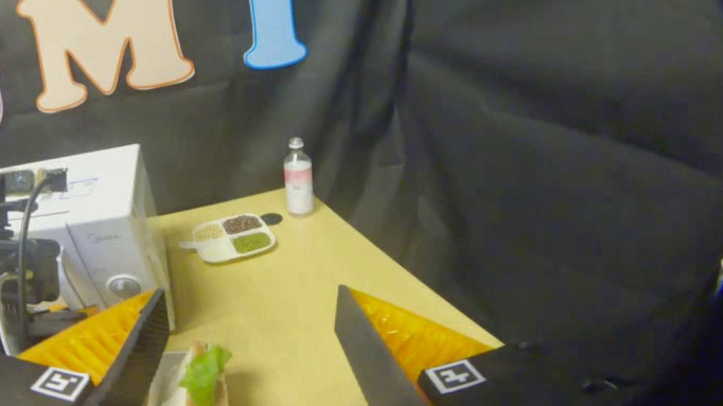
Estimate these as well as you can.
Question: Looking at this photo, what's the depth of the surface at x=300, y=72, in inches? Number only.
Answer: 28.6

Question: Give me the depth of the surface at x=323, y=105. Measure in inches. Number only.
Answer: 30.7

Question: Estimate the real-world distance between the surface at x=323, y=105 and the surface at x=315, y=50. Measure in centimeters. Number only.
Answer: 15.2

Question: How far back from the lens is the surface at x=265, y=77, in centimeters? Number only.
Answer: 68.5

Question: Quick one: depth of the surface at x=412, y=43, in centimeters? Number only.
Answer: 79.0

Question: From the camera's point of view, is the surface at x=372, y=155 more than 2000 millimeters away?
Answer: nope

